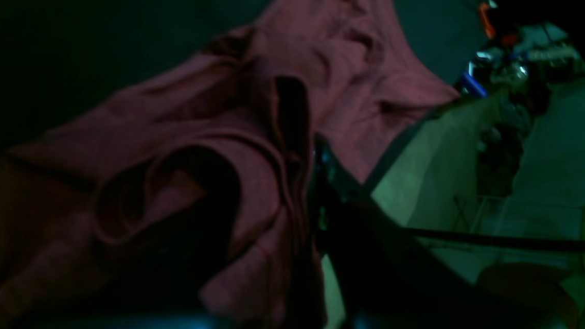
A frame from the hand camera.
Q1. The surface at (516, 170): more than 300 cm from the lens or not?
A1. No

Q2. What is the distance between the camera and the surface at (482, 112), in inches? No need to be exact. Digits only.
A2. 88

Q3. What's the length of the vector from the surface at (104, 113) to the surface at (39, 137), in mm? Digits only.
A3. 27

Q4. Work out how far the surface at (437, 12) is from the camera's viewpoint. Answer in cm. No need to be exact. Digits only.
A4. 38

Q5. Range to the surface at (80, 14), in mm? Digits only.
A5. 136

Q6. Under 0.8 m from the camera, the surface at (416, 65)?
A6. Yes

